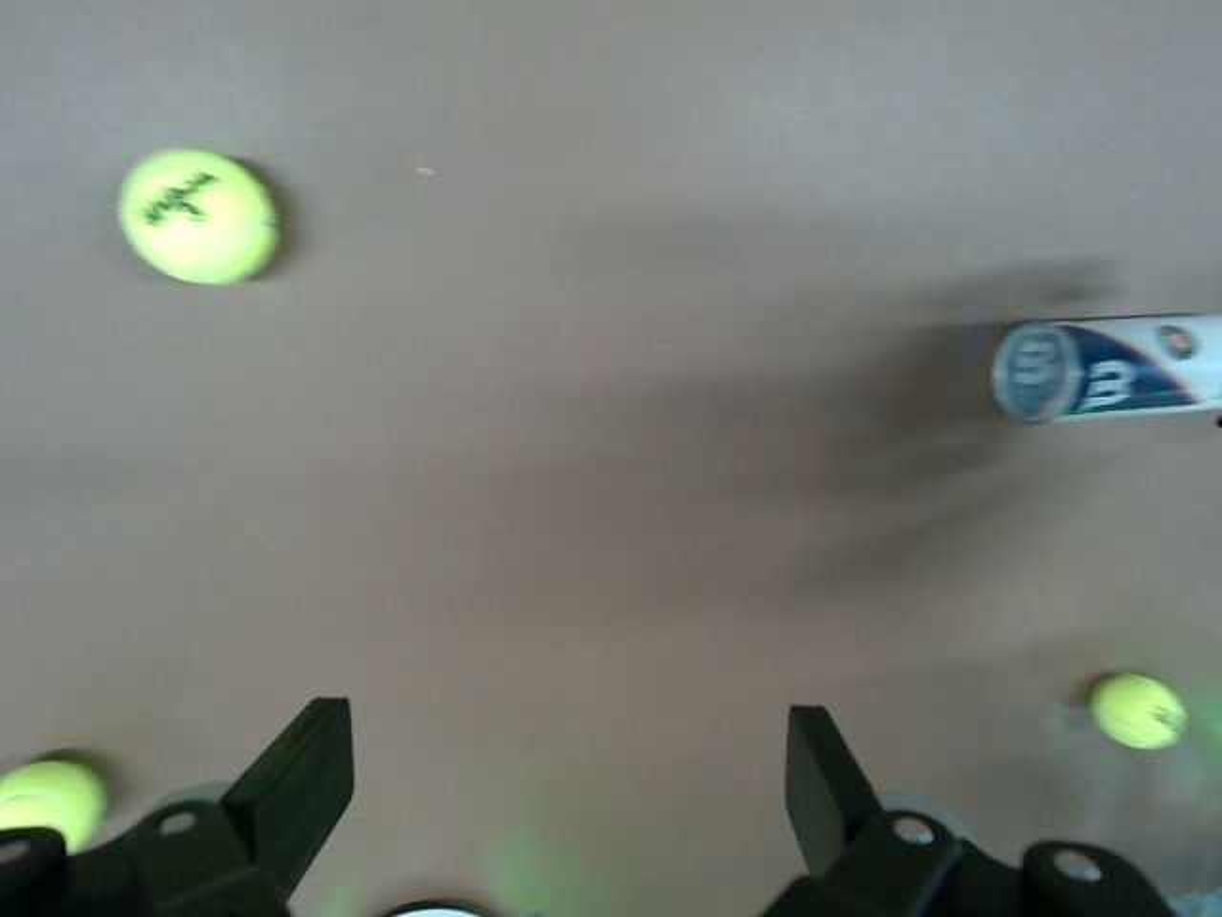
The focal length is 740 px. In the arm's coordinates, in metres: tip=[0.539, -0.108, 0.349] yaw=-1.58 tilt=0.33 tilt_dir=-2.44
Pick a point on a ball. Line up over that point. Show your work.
Ball: at (197, 214)
Going straight down, the gripper lands at: (484, 389)
Gap right in the picture ≈ -0.139 m
Gap up in the picture ≈ 0.115 m
Picture right, in the arm's axes = (cos(yaw), sin(yaw)) = (cos(-1.58), sin(-1.58)) = (-0.009, -1.000)
Picture up, in the arm's axes = (-sin(yaw), cos(yaw)) = (1.000, -0.009)
Move = gap right * picture right + gap up * picture up = -0.139 * (-0.009, -1.000) + 0.115 * (1.000, -0.009) = (0.116, 0.138) m
Target = tip + move = (0.539, -0.108) + (0.116, 0.138) = (0.655, 0.030) m
Distance to move = sqrt(0.116^2 + 0.138^2) = 0.180 m
Lined up before moving (within 0.02 m)? 0.180 >= 0.02, so no
